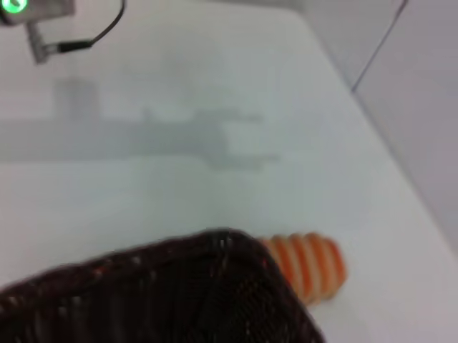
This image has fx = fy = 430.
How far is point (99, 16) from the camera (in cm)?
58.9
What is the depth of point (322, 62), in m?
0.666
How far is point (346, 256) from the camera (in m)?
0.436
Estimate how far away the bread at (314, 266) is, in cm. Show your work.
Real size ≈ 6.2 cm
Opposite edges: (293, 234), (333, 295)
Size in pixels = √((333 − 293)² + (295 − 234)²) = 73 px
Distance from the camera = focal length × real size ÷ size in pixels = 430 × 6.2 ÷ 73 = 36.5 cm
